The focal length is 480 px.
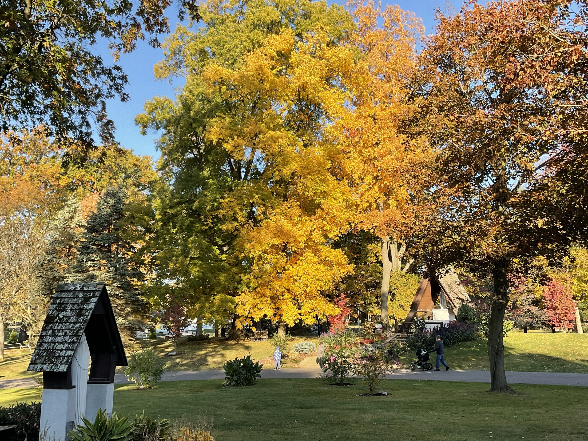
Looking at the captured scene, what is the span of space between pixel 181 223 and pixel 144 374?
438 inches

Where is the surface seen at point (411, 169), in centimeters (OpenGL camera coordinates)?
(408, 177, -1664)

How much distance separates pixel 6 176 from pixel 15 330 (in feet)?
83.3

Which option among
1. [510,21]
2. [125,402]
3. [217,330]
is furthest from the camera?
[217,330]

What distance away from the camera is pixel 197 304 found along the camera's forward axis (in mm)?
28344

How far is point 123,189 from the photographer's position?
3547 centimetres

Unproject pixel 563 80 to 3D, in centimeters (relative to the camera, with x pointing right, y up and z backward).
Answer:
(558, 290, -995)

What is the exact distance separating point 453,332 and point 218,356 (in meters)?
15.3

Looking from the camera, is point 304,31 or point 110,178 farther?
point 110,178

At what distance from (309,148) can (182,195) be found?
27.4ft

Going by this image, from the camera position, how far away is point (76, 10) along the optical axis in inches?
465

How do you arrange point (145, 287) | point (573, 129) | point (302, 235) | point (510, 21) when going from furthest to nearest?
point (145, 287) > point (302, 235) > point (510, 21) > point (573, 129)

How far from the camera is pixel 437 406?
12945 millimetres

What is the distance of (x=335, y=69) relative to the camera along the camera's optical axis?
94.3ft

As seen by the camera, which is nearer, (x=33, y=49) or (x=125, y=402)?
(x=33, y=49)

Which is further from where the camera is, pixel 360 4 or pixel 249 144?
pixel 360 4

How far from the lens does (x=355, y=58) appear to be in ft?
103

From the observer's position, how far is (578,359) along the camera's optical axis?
25.5 meters

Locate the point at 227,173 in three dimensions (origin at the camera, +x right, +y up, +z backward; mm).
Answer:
(-4379, 3074, -31594)

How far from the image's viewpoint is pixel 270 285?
87.7ft

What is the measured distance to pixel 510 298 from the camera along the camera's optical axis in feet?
125

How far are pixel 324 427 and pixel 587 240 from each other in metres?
7.40

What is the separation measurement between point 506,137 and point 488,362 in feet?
59.2
